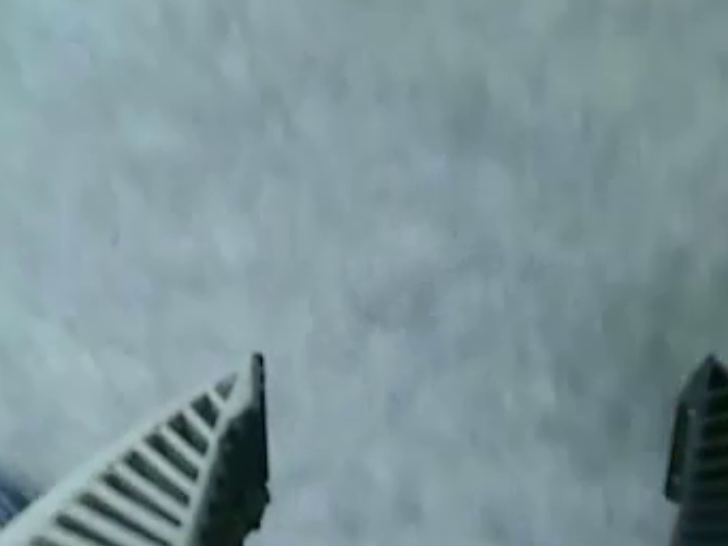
[request] Where along the depth axis is the spot at (184, 203), counting from the camera?
[reply] 0.228 m
[request] I need to know which of the spot at (214, 512) and the spot at (35, 310) is farther from the camera.
[reply] the spot at (35, 310)
[request] What's the straight distance from the spot at (35, 310) over to the spot at (184, 203)?
[reply] 0.044 m
